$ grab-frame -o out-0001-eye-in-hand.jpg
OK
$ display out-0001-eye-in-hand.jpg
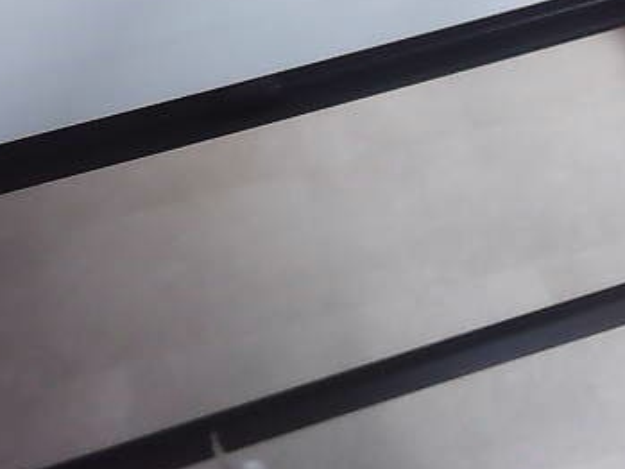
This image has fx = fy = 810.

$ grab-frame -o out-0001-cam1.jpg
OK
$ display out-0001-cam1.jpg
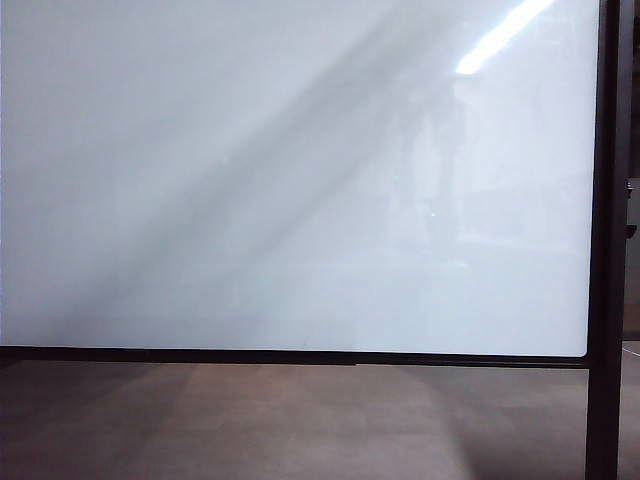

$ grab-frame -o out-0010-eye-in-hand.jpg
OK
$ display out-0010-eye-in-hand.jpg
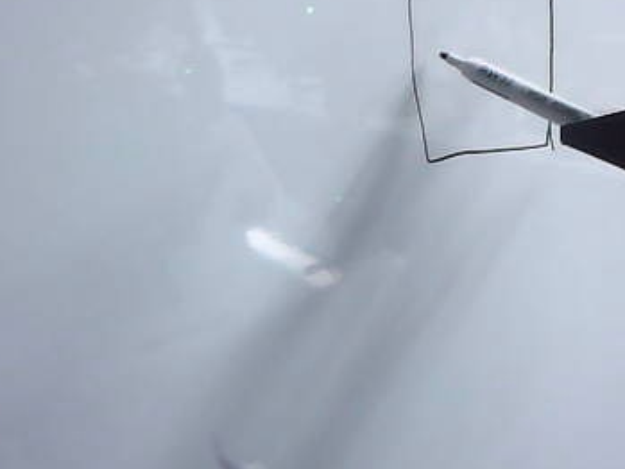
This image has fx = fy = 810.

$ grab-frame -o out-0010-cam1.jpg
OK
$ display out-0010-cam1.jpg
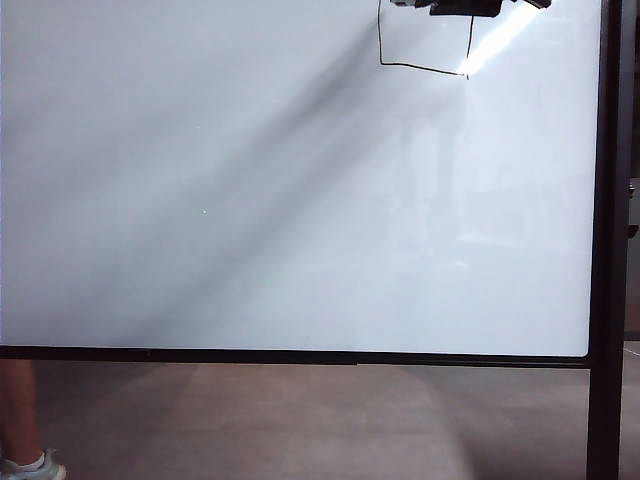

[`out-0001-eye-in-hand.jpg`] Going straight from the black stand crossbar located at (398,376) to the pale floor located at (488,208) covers 0.65 m.
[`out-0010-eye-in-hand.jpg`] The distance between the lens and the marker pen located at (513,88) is 0.48 m.
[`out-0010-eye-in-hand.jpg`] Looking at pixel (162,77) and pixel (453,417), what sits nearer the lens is pixel (162,77).
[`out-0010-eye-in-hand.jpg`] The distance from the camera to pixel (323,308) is 0.54 m.
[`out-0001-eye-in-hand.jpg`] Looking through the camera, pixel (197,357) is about 1.23 m away.
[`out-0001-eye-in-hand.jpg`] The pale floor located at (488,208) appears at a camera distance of 1.32 m.
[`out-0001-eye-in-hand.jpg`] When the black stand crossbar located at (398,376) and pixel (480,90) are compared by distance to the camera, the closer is the black stand crossbar located at (398,376).
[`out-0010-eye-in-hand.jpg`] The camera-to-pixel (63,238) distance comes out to 0.45 m.
